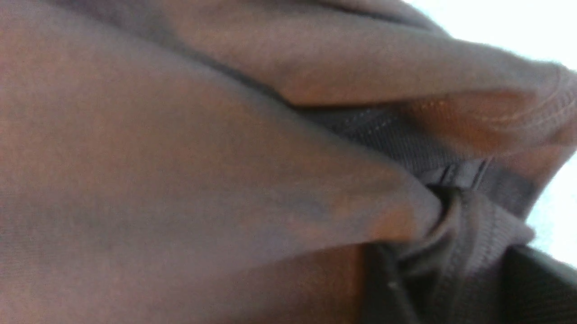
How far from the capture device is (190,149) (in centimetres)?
11.3

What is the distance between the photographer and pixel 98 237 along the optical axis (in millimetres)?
117

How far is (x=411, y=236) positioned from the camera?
0.113 m

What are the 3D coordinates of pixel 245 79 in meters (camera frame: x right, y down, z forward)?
(-0.014, -0.025, 0.115)

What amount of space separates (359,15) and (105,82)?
0.072 metres

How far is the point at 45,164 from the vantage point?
0.370ft

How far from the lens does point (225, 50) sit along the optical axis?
11.2cm

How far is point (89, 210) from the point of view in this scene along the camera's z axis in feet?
0.382

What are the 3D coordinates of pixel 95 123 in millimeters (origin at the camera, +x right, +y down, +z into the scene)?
(-55, -13, 112)

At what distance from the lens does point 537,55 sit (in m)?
0.119

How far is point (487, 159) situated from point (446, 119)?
1.8 centimetres

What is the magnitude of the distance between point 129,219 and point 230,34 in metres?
0.059

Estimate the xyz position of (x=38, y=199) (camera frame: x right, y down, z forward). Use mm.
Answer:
(-72, 8, 115)

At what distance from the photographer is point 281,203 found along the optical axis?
0.383 feet

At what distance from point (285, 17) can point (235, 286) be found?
7.9 centimetres

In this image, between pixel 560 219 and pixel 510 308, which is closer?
pixel 510 308

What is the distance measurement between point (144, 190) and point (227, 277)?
0.035 metres

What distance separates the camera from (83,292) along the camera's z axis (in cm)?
11.9
